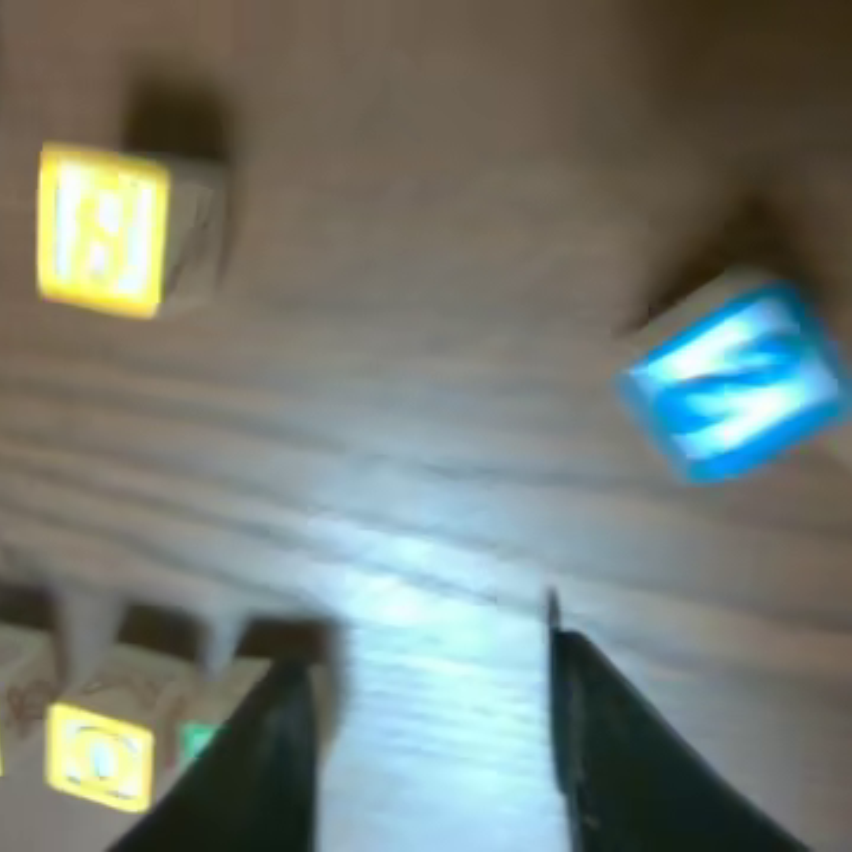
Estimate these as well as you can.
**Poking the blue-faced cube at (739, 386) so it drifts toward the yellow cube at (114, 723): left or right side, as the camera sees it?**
right

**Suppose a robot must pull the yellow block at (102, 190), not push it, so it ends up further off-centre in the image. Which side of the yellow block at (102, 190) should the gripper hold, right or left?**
left

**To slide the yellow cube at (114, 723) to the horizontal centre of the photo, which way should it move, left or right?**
right

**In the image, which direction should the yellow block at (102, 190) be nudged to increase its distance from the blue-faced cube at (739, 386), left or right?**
left

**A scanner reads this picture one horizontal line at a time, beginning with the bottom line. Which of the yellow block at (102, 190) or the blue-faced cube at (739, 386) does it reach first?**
the blue-faced cube

